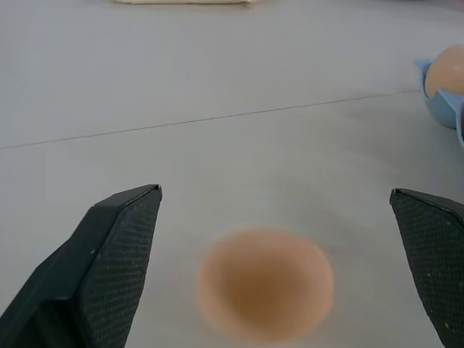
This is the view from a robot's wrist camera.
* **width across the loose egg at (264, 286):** 5.0 centimetres.
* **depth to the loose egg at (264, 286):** 12.6 centimetres.
